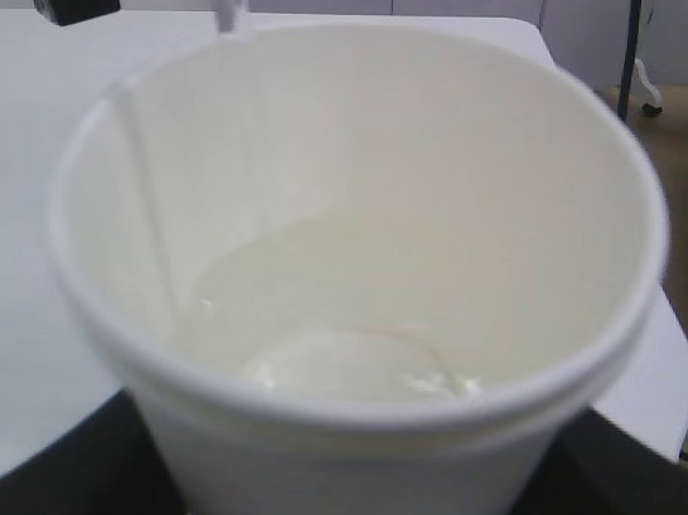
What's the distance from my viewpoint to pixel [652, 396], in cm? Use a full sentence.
The depth of pixel [652, 396] is 19.5 centimetres.
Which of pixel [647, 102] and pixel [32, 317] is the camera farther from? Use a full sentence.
Given pixel [647, 102] and pixel [32, 317], the farther one from the lens is pixel [647, 102].
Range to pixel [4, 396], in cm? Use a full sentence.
From the viewpoint of this photo, pixel [4, 396] is 18.5 centimetres away.
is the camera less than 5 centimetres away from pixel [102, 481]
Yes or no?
No.
